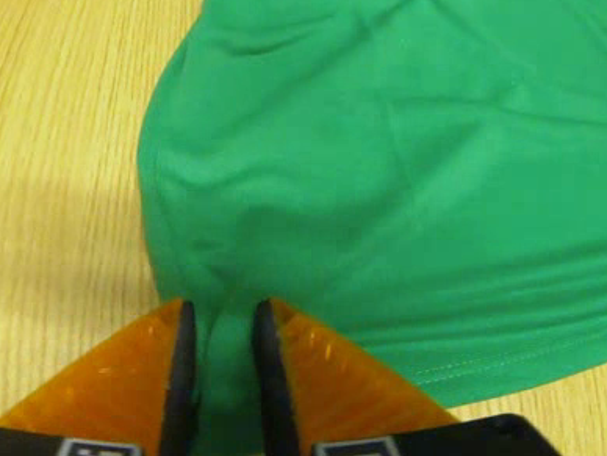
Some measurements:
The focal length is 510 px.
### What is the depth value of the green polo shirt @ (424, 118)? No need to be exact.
20 cm.

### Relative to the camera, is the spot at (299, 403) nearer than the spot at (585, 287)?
Yes.

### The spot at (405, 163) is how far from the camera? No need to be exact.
19 cm.

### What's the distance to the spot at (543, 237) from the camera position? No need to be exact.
18 cm.

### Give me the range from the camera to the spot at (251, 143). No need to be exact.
18 cm.

